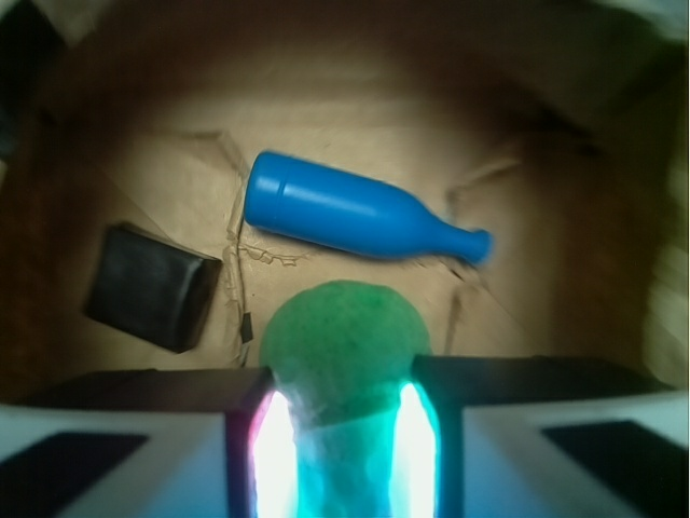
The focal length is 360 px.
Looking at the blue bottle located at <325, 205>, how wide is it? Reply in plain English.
Close to 3.2 cm.
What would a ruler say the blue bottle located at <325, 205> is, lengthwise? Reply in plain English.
About 11.5 cm.
